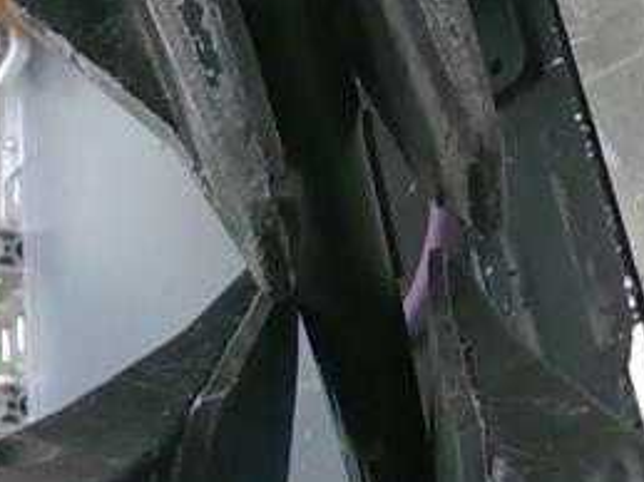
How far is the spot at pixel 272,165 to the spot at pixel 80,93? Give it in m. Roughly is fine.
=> About 0.66 meters apart.
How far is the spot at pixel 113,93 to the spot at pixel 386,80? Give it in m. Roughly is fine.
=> About 0.04 meters apart.
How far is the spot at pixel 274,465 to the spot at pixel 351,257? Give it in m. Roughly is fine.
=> About 0.03 meters apart.
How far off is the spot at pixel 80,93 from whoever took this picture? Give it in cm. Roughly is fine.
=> Estimated at 71 centimeters.
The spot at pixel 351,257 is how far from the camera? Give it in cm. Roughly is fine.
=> 11 centimeters or so.
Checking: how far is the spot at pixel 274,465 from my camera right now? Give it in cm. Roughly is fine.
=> I'd say 13 centimeters.
